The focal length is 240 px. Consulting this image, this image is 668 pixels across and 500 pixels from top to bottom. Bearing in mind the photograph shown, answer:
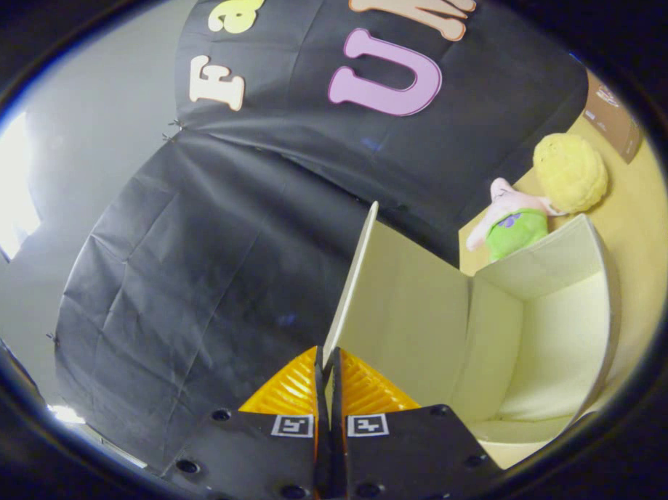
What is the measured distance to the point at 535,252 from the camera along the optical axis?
218 millimetres

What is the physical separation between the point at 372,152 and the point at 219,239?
1.893 ft

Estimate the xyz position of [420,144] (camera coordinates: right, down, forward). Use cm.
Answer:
(26.1, -36.9, 62.2)

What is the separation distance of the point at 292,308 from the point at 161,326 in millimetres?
418

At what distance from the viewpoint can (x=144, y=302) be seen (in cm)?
55.0

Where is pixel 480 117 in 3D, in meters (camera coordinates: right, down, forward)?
(0.409, -0.426, 0.469)

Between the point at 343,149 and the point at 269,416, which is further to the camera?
the point at 343,149

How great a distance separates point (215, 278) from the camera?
0.635m

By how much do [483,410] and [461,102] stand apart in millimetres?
760

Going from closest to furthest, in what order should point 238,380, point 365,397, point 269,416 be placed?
point 269,416, point 365,397, point 238,380

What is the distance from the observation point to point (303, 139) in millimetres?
741

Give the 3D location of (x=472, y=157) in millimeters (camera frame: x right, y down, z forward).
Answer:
(417, -323, 579)

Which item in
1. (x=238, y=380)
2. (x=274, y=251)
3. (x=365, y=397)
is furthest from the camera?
(x=274, y=251)

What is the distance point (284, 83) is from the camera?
1.898 ft

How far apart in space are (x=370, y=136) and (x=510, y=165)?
455mm

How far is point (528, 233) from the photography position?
31.4 centimetres

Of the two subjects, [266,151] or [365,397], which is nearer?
[365,397]

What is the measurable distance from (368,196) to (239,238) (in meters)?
0.460

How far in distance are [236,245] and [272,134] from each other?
0.481 m

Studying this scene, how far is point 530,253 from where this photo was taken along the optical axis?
0.730ft

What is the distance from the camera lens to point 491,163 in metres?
0.567

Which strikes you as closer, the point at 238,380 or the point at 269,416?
the point at 269,416

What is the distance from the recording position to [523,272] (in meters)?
0.247
